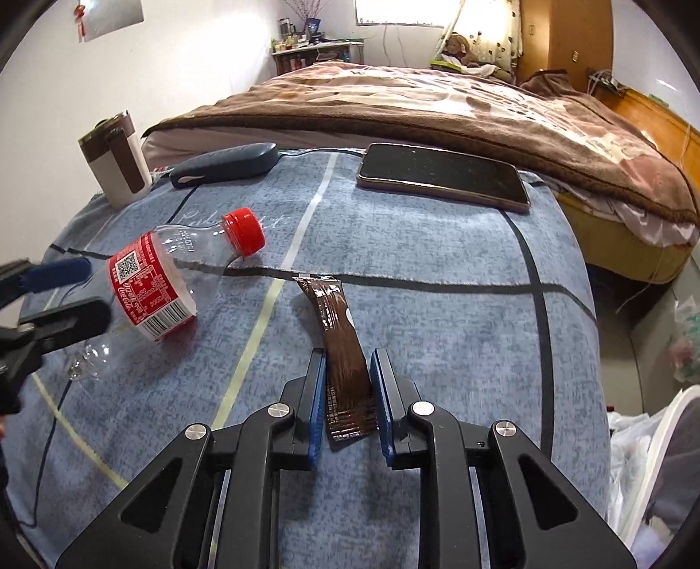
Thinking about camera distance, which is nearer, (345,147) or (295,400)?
(295,400)

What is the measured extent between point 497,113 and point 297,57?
2.10 m

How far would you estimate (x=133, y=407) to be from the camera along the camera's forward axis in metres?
0.11

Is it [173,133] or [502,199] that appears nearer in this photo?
[502,199]

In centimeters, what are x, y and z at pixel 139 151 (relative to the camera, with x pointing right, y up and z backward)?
(-27.5, 17.7, -24.8)

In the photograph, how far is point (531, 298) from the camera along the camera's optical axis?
0.432 feet

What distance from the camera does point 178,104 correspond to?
1.10 meters

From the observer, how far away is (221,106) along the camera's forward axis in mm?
672

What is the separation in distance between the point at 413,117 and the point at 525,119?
0.45m

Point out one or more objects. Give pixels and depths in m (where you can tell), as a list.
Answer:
- bin [658,457]
- blanket [441,333]: 0.132 m
- mug [117,167]
- brown wrapper [341,347]: 0.117 m
- bottle [161,285]: 0.116 m

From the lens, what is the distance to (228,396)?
4.72 inches

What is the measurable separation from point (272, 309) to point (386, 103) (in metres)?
0.73

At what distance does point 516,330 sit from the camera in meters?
0.12

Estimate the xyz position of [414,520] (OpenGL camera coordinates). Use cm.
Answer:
(2.7, -9.5, -7.7)

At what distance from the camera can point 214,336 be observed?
0.14 meters

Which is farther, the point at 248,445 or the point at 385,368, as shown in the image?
the point at 385,368

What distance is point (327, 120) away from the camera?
498 mm

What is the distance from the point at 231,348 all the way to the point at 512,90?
1.79 metres
